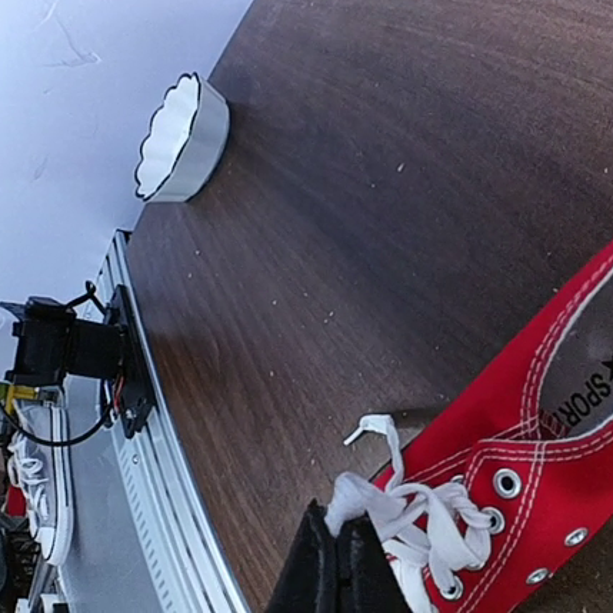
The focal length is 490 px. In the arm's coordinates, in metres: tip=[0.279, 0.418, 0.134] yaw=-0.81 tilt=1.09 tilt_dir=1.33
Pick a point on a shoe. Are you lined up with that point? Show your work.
Shoe: pixel (515, 477)
Going straight down, the gripper lands at: (492, 500)
Error right in the image ≈ 0.010 m
Error up in the image ≈ 0.006 m
Image right, in the arm's axes = (cos(yaw), sin(yaw)) = (cos(-0.81), sin(-0.81)) = (0.689, -0.724)
Image up, in the arm's axes = (-sin(yaw), cos(yaw)) = (0.724, 0.689)
Move = error right · image right + error up · image up = 0.010 · (0.689, -0.724) + 0.006 · (0.724, 0.689) = (0.011, -0.003) m
New position = tip + move = (0.279, 0.418) + (0.011, -0.003) = (0.290, 0.415) m
Length of the move = √(0.011² + (-0.003)²) = 0.011 m
Lined up (within 0.02 m)? 0.011 < 0.02, so yes
